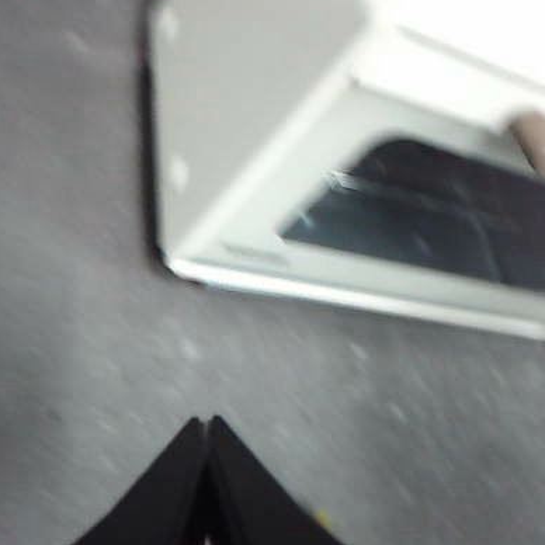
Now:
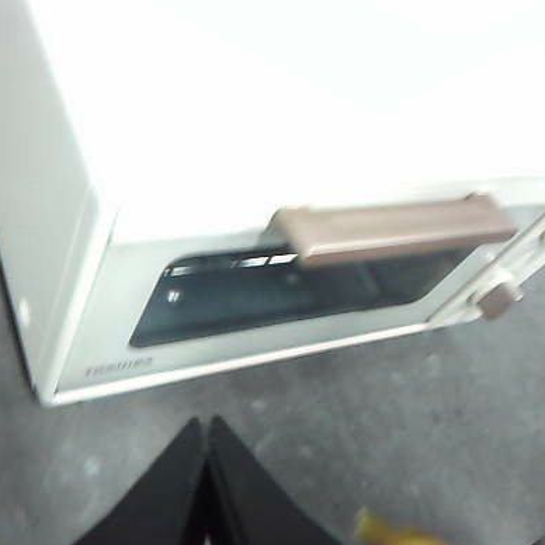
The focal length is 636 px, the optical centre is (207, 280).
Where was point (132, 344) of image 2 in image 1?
[277, 231]
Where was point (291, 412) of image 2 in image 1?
[389, 370]
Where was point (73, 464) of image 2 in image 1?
[172, 339]
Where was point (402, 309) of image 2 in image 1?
[531, 297]
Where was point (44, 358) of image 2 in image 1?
[189, 217]
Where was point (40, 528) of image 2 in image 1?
[131, 386]
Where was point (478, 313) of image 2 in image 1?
out of view
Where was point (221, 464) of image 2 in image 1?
on the gripper
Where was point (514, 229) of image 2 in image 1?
out of view
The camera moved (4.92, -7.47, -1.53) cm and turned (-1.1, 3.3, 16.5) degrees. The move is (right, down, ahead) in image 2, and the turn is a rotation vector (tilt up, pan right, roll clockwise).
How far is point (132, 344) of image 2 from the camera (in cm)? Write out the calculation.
Match in image 1: (277, 231)
Lens distortion: small
Without the rotation = (277, 231) rotated by (1.1, -3.3, -16.5) degrees = (222, 206)
Disparity in y = 206 - 344 = -138 px
Pixels from centre = 206 - 280 = -74 px
Depth = (focal length * move down - pixels from centre * move ahead) / disparity = (636 * (-7.47) - (-74) * (-1.53)) / (-138) = (-4750.92 - 113.22) / (-138) = -4864.14 / (-138) = 35.2 cm
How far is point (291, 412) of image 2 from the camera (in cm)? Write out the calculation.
Match in image 1: (389, 370)
Lens distortion: small
Without the rotation = (389, 370) rotated by (1.1, -3.3, -16.5) degrees = (366, 307)
Disparity in y = 307 - 412 = -105 px
Pixels from centre = 307 - 280 = 27 px
Depth = (focal length * move down - pixels from centre * move ahead) / disparity = (636 * (-7.47) - 27 * (-1.53)) / (-105) = (-4750.92 - (-41.31)) / (-105) = -4709.61 / (-105) = 44.9 cm
